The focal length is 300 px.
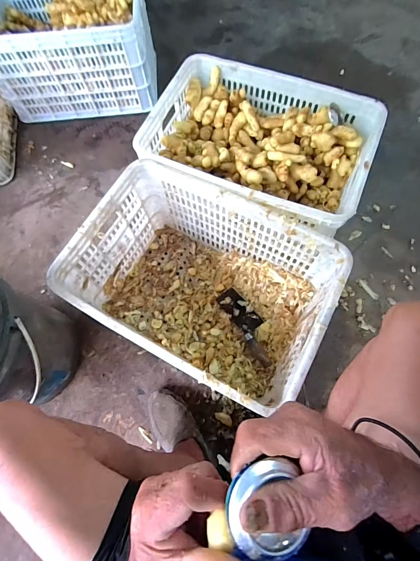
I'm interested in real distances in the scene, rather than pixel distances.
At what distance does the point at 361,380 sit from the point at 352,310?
16.50 inches

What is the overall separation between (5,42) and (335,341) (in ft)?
4.275

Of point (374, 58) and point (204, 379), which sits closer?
point (204, 379)

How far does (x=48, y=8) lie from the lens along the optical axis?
109.1cm

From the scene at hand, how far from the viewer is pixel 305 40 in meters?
1.251

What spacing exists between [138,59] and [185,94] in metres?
0.288

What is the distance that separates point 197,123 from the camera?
0.868 metres

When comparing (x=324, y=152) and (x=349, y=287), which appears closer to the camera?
(x=324, y=152)

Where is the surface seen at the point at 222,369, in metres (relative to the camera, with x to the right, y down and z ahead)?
(0.031, 0.228, 0.764)

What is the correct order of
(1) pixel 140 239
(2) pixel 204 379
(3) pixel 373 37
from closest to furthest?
(2) pixel 204 379, (1) pixel 140 239, (3) pixel 373 37

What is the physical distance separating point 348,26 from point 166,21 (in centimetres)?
77.9

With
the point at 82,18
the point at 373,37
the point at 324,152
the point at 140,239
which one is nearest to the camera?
the point at 324,152

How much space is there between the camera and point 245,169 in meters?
0.721

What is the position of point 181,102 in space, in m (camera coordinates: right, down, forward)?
(-0.080, -0.498, 0.831)

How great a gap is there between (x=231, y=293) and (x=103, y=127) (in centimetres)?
86.2

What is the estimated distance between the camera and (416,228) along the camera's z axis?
915mm

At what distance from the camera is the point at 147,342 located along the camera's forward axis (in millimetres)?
538

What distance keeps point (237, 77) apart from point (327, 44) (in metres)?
0.742

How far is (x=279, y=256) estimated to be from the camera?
0.738m

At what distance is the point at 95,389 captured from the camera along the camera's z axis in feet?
2.596

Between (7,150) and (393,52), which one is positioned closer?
(7,150)

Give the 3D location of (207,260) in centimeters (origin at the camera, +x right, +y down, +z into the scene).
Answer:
(-0.8, -5.8, 87.9)

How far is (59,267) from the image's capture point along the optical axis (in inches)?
23.60
